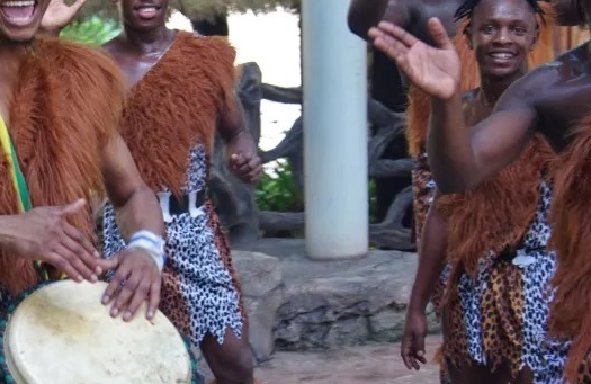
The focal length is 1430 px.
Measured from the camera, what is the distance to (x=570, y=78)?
3805 millimetres

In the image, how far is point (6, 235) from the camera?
3092 millimetres

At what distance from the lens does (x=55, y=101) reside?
3.46 metres

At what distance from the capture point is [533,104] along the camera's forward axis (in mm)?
3815

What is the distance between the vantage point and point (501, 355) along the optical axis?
470cm

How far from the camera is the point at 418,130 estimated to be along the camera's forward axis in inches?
214

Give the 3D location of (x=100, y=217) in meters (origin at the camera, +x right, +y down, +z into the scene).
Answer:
(-0.87, 0.12, 6.39)

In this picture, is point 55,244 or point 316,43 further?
point 316,43

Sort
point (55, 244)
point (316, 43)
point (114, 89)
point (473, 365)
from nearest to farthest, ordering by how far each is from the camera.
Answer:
point (55, 244), point (114, 89), point (473, 365), point (316, 43)

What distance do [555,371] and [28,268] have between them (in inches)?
52.5

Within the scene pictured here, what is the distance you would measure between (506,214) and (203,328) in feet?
4.15

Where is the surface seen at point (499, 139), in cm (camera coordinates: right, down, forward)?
(52, -14, 371)

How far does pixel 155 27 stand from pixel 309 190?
4.09 meters

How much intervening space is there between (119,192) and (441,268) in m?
1.65

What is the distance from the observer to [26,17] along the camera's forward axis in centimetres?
349

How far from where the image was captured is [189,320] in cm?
529

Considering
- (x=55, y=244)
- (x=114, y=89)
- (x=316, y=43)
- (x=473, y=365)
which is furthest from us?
(x=316, y=43)

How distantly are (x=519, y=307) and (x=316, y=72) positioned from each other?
15.3 ft

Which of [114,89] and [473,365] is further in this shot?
[473,365]

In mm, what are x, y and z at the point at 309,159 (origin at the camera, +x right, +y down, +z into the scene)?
(87, -213, 9386)

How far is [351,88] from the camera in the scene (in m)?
9.16

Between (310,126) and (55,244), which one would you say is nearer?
(55,244)

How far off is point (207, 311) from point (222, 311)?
57 mm
